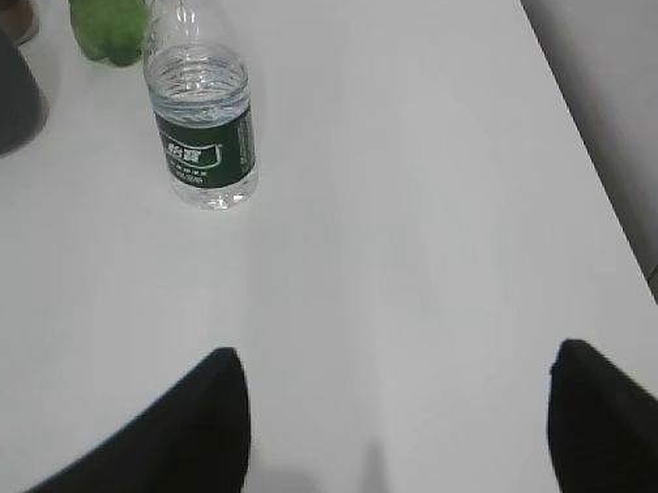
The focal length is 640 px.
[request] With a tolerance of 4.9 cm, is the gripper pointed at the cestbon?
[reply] no
